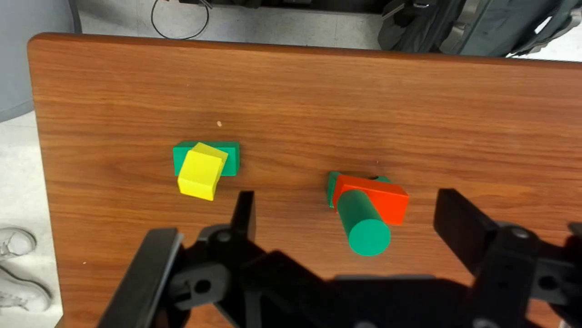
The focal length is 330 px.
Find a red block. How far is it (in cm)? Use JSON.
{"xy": [388, 197], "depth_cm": 30.0}
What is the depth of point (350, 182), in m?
0.305
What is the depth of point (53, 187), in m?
0.365
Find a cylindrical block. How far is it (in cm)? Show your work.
Pixel: (366, 229)
Edges: (346, 233), (377, 212)
Apparent span = √((377 − 346)² + (233 − 212)²) = 37 px
Physical span ≈ 2.9 cm
Depth = focal length × physical span / apparent span = 330 × 2.9 / 37 = 25.9 cm
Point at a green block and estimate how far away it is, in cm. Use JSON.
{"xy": [229, 147], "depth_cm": 32.5}
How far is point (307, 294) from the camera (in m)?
0.081
